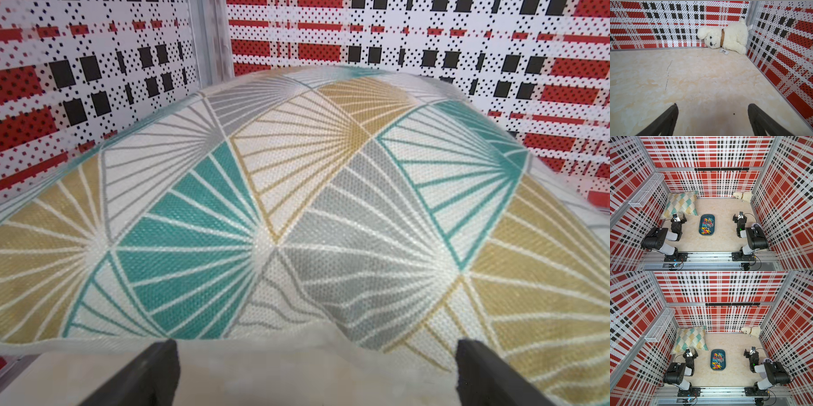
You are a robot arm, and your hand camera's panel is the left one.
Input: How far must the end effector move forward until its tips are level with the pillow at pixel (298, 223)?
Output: Around 4.9 centimeters to go.
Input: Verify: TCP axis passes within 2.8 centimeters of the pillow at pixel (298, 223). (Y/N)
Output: Y
